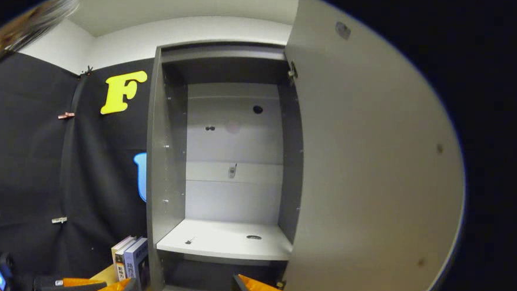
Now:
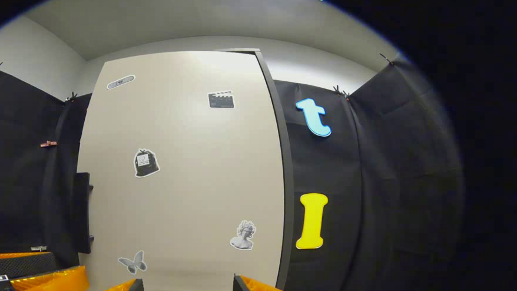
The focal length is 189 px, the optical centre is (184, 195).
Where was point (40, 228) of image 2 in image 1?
[61, 200]
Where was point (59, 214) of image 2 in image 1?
[81, 185]
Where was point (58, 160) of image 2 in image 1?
[76, 131]
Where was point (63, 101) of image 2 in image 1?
[78, 74]
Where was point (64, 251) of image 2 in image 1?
[86, 222]
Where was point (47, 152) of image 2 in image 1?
[65, 123]
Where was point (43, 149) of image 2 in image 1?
[60, 121]
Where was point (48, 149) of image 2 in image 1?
[66, 120]
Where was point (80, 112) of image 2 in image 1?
[99, 85]
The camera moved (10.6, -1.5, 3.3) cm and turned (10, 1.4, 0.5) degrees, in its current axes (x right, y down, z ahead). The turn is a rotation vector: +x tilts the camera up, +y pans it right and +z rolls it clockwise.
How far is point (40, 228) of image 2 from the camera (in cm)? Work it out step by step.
Match in image 1: (61, 200)
Lens distortion: too large to triangulate
Depth ≈ 87.3 cm
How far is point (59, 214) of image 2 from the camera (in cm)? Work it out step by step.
Match in image 1: (81, 185)
Lens distortion: too large to triangulate
Depth ≈ 90.1 cm
